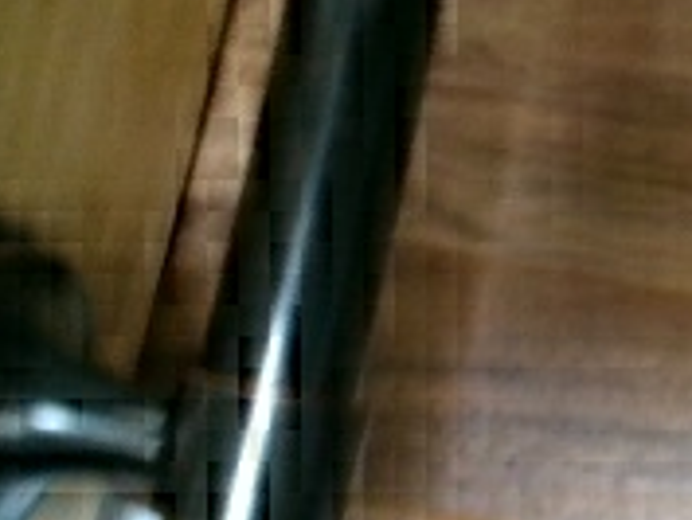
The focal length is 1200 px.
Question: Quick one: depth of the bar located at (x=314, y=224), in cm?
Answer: about 16.1 cm

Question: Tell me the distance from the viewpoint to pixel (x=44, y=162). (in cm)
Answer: about 19.3 cm

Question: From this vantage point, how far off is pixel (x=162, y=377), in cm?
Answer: about 23.7 cm

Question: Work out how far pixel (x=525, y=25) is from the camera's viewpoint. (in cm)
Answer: about 23.1 cm

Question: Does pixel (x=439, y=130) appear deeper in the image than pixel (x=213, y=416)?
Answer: yep

